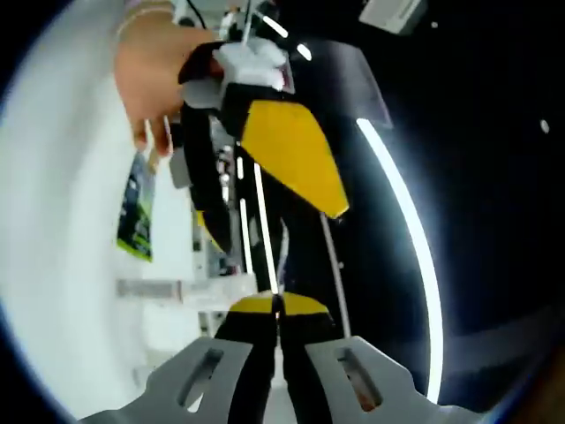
By my estimate, the surface at (418, 188) is 5.7 feet from the camera.
From the lens, the surface at (207, 99) is about 0.3 feet away.
The depth of the surface at (389, 244) is 6.9 feet.
The camera is separated from the surface at (396, 125) by 6.3 feet.
The range from the camera to the surface at (210, 218) is 0.5 feet.
The distance between the lens and the surface at (383, 255) is 7.1 feet.
In the real scene, the surface at (383, 255) and the surface at (396, 125) are separated by 5.6 feet, point to point.
